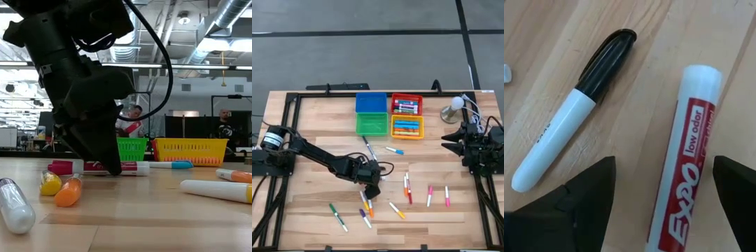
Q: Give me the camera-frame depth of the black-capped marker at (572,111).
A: 9.7 centimeters
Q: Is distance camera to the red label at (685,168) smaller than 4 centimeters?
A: nope
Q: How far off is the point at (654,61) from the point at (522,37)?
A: 6.2 centimeters
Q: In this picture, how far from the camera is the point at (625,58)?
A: 10.5 centimeters
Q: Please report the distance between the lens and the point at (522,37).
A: 10.9 centimeters
